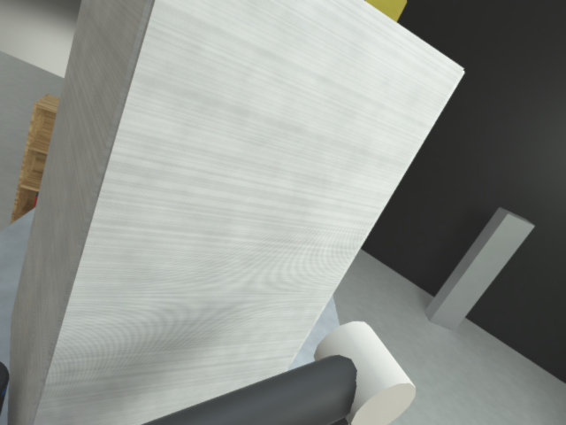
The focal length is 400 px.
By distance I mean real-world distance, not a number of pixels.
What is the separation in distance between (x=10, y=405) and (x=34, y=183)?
1238 mm

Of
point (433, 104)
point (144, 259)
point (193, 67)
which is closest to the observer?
point (193, 67)

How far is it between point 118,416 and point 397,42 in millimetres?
505

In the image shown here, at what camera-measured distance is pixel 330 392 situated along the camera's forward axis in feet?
1.083

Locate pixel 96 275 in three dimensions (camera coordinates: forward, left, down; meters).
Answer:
(0.347, 0.163, 0.055)

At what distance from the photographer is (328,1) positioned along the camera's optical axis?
0.312m

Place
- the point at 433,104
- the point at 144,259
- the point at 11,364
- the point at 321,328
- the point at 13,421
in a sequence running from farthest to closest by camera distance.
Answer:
1. the point at 321,328
2. the point at 11,364
3. the point at 13,421
4. the point at 433,104
5. the point at 144,259

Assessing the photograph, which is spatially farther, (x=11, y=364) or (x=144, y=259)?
(x=11, y=364)

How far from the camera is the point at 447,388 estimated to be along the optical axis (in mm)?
2443

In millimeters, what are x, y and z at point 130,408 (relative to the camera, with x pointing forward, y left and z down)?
(467, 180, 231)

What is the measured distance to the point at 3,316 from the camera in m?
0.686

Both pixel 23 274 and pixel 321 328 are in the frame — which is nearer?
pixel 23 274

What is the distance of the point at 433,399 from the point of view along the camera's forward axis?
90.05 inches

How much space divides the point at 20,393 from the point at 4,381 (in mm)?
25

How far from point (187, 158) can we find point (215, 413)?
7.75 inches

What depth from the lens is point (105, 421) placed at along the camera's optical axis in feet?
1.501

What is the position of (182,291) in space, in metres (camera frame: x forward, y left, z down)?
(0.405, 0.103, 0.081)

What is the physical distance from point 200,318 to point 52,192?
9.53 inches

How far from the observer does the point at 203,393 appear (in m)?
0.521

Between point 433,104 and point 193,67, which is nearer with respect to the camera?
point 193,67

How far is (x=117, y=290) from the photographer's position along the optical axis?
14.41 inches

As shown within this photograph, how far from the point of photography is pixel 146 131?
299mm

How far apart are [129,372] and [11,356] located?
304 mm
